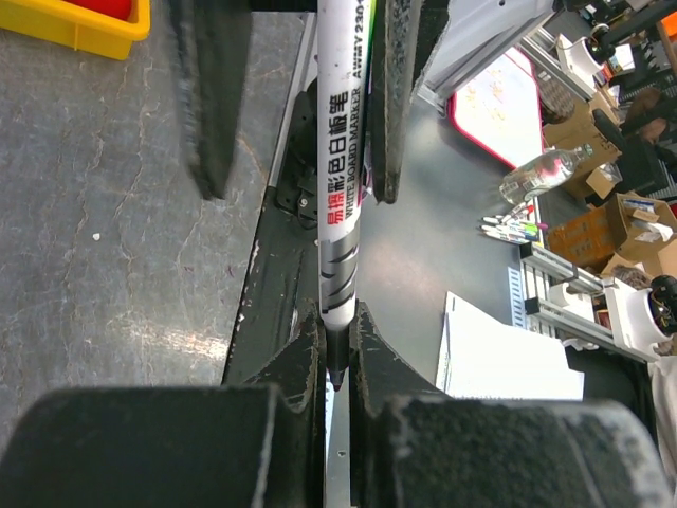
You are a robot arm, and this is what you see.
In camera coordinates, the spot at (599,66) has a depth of 1215 mm.
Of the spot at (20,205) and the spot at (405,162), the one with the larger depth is the spot at (405,162).
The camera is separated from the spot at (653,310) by 832 mm.
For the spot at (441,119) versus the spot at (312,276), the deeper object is the spot at (441,119).
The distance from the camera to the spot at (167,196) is 444 mm.
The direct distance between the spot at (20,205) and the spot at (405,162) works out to 520 mm.
